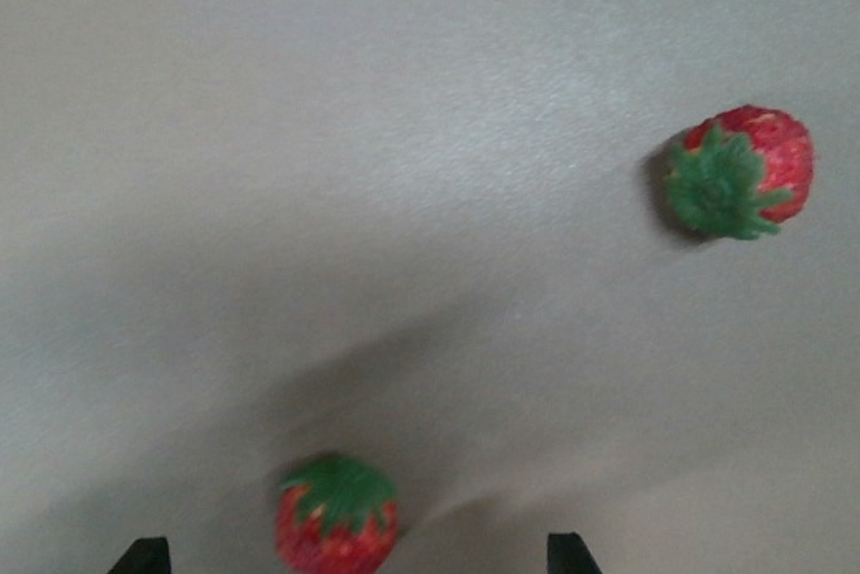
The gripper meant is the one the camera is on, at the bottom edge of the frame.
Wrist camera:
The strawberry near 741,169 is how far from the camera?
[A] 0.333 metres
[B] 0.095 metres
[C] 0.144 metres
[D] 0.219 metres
C
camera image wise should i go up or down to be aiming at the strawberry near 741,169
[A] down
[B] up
B
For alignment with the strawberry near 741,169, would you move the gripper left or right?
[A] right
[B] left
A
